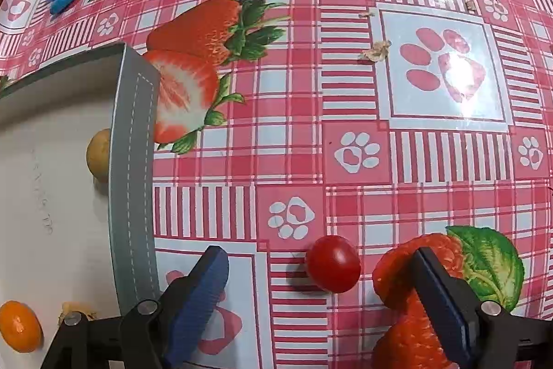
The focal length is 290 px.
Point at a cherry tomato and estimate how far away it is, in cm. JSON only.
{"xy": [333, 263], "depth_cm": 10.4}
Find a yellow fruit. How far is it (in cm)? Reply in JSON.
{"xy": [101, 154], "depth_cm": 9.7}
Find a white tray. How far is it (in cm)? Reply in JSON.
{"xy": [136, 158], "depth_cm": 10.7}
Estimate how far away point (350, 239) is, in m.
0.121
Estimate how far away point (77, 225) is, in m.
0.115
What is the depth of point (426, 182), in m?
0.124
